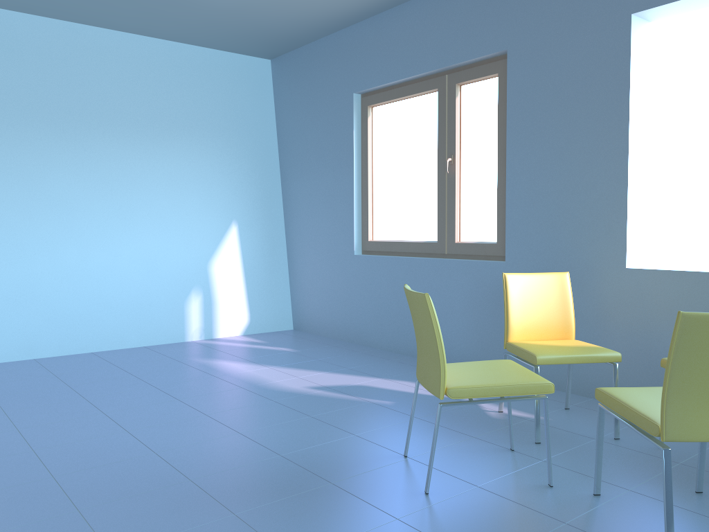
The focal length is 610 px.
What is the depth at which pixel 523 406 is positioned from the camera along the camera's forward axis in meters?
3.16

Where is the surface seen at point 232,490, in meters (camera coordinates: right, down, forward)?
(-0.43, 0.79, 2.17)

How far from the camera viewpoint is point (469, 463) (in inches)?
94.7

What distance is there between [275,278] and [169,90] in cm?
184

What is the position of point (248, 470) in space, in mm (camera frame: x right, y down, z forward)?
(-408, 782, 2356)

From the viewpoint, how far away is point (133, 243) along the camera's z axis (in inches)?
189

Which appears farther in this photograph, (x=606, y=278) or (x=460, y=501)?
(x=606, y=278)

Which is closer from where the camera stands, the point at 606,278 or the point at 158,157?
the point at 606,278

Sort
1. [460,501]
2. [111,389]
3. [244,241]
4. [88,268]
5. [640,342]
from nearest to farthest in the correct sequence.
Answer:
[460,501] → [640,342] → [111,389] → [88,268] → [244,241]

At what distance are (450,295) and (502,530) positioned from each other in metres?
2.30

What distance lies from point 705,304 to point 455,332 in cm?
157

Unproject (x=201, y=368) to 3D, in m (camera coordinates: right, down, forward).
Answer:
(-1.02, 0.68, 4.09)

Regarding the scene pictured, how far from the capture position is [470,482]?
87.7 inches

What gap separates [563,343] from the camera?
2.91 meters

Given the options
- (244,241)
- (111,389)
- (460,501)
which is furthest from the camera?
(244,241)

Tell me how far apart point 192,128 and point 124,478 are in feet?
11.6

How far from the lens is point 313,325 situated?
17.6 ft

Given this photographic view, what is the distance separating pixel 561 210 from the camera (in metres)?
3.41

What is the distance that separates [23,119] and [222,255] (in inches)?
70.7

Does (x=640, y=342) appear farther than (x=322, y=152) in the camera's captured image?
No

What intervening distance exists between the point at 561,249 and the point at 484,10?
5.11ft

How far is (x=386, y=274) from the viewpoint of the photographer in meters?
4.59

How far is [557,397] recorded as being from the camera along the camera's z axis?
3.32 meters
